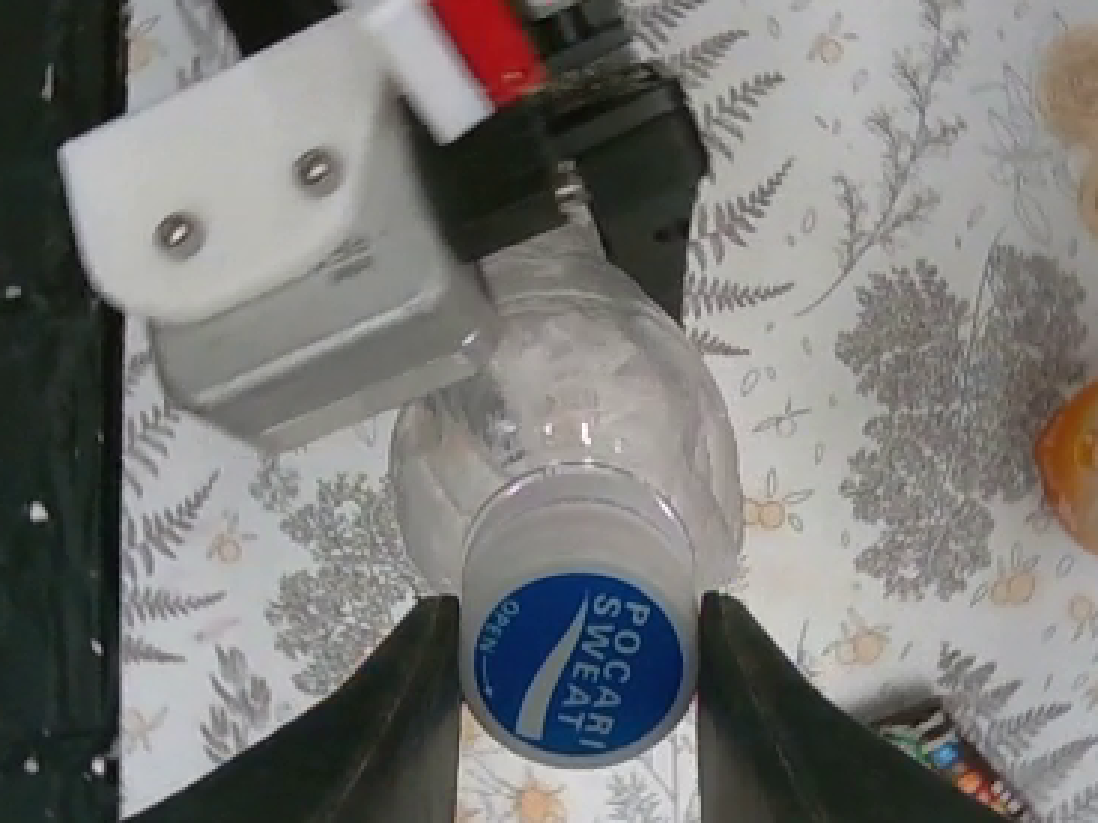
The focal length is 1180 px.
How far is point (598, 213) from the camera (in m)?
0.200
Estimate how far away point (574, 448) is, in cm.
16.3
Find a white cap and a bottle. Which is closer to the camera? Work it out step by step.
White cap: pixel (577, 571), depth ~ 13.4 cm
Bottle: pixel (571, 475), depth ~ 15.6 cm
Compare the depths: 13.4 < 15.6
Closer: white cap
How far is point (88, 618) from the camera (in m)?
0.421
